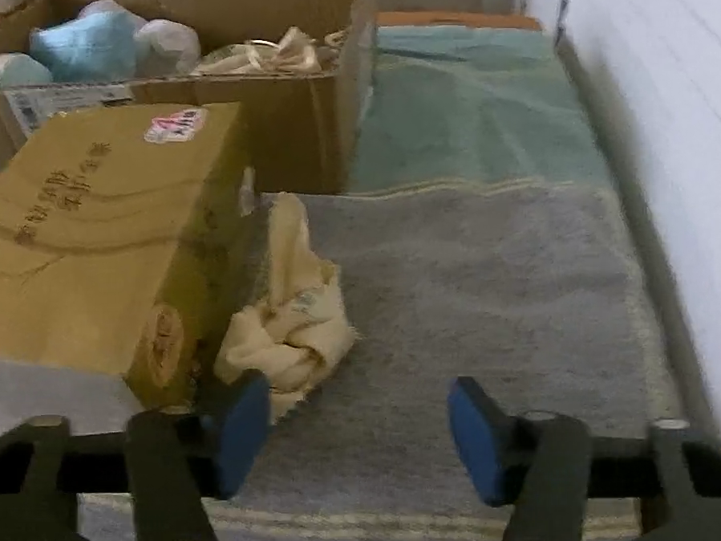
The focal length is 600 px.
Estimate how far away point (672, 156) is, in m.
0.240
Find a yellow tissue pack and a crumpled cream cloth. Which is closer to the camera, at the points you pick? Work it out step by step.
Yellow tissue pack: at (85, 258), depth ~ 16.3 cm
Crumpled cream cloth: at (293, 332), depth ~ 18.9 cm
Comparison: 16.3 < 18.9
Closer to the camera: yellow tissue pack
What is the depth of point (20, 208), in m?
0.183
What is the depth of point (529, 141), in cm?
29.1
